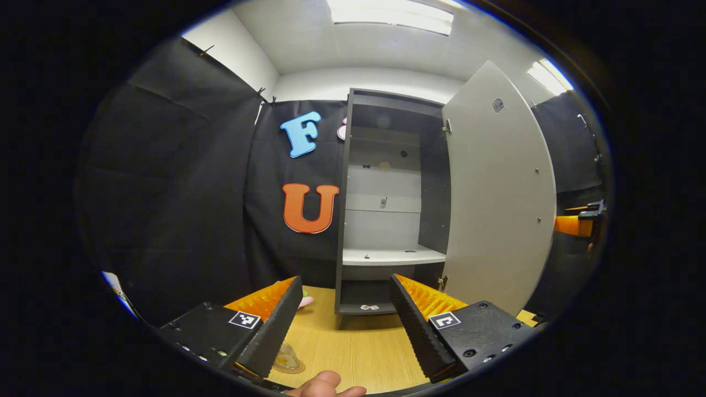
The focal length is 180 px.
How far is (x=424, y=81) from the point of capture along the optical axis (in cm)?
147.6

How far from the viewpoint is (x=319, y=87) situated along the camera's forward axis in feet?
4.833

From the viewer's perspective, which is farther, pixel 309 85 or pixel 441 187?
pixel 309 85

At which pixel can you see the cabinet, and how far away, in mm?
(380, 209), 727 mm

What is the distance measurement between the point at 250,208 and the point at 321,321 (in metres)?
0.750

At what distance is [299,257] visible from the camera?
87.7 centimetres

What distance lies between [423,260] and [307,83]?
2072 millimetres

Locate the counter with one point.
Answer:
(358, 353)

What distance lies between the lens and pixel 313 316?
538mm

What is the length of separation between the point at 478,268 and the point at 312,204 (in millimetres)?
811

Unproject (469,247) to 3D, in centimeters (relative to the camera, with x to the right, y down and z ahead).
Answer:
(29.8, 13.5, 35.9)

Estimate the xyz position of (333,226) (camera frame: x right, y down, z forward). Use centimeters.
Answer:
(-9.2, 15.0, 89.5)

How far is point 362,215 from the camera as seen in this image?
722 millimetres

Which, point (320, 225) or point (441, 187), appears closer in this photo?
point (441, 187)

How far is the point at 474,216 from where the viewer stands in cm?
36.1

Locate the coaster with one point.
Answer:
(289,370)

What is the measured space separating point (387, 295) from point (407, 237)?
11.57 inches

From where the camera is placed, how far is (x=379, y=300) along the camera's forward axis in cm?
51.0

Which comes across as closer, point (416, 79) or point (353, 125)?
point (353, 125)

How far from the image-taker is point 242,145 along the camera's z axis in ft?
2.687
